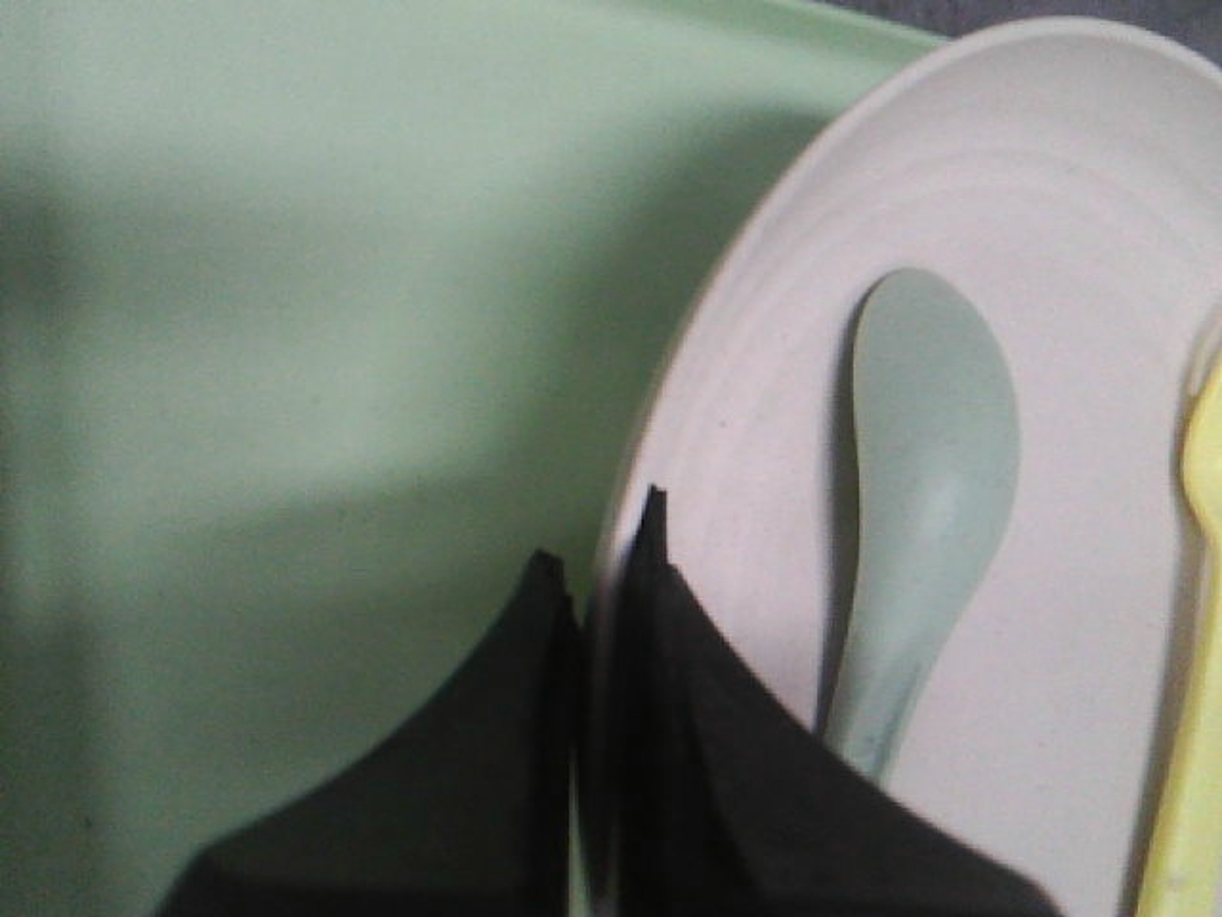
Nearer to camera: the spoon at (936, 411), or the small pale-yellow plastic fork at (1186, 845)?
The spoon is in front.
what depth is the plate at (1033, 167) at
Looks like 18.8 cm.
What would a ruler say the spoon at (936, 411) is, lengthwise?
Approximately 8.3 cm.
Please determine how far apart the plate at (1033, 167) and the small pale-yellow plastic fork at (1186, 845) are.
Straight line: 15.8 cm.
